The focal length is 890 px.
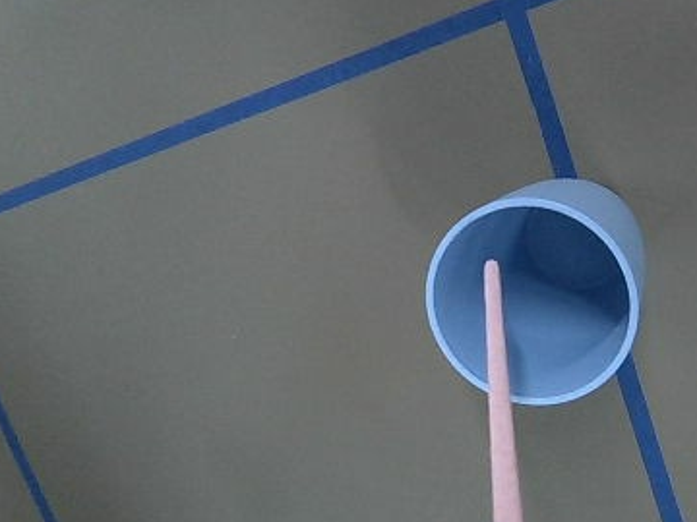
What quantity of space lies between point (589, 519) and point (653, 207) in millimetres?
168

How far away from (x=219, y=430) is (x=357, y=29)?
0.809 feet

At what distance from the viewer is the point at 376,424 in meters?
0.487

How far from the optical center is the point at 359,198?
1.493 feet

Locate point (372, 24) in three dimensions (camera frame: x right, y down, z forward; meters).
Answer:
(0.012, -0.112, 0.428)

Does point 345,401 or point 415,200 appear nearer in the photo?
point 415,200

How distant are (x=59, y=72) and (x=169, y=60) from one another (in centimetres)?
7.2

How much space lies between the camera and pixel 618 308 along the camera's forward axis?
383 millimetres

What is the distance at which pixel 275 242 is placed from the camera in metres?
0.483

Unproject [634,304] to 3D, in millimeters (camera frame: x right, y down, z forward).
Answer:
(100, 15, 305)

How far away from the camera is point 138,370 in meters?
0.547

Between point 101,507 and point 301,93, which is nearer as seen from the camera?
point 301,93

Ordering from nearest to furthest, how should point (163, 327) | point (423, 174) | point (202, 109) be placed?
point (423, 174), point (202, 109), point (163, 327)

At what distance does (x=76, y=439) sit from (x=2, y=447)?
0.209ft

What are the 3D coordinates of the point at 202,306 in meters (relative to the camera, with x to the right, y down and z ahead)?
(-0.081, 0.026, 0.515)

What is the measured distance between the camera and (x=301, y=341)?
1.618 ft

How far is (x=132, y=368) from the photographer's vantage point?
549 mm

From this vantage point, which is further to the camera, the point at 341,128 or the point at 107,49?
the point at 107,49

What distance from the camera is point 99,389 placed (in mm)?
565

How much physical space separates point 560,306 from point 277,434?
19.4 centimetres

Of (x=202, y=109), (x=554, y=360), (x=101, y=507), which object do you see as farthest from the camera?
(x=101, y=507)

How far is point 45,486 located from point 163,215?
221 millimetres

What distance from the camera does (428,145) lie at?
432mm
